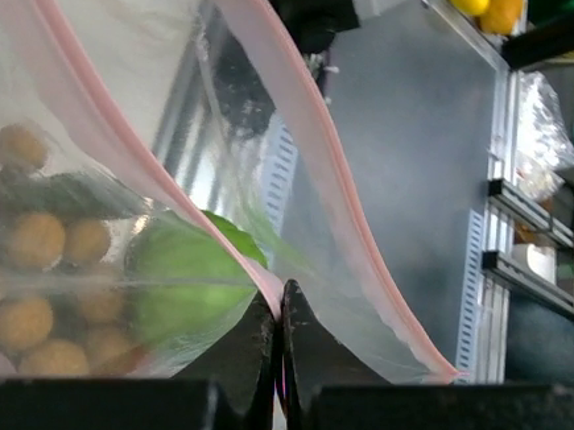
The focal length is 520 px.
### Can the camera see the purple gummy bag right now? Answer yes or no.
no

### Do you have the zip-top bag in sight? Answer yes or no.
yes

